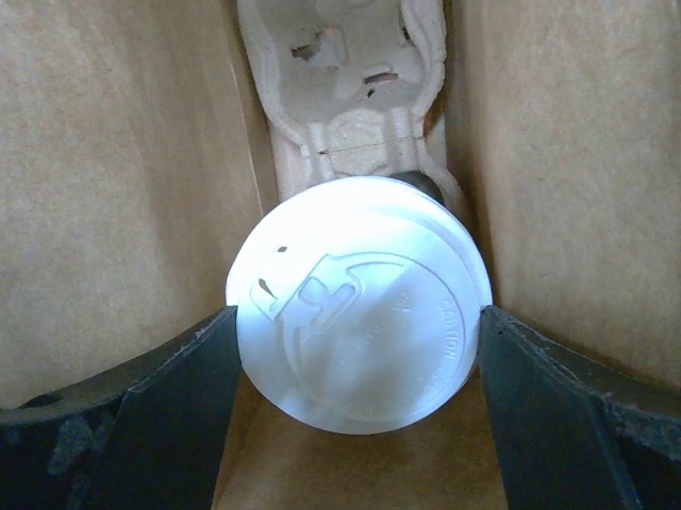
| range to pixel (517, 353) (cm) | 10.6 |
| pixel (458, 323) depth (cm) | 13.3 |
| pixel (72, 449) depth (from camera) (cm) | 6.3 |
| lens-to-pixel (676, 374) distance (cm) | 8.2 |
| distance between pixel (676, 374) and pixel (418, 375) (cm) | 7.2 |
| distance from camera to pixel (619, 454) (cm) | 6.3 |
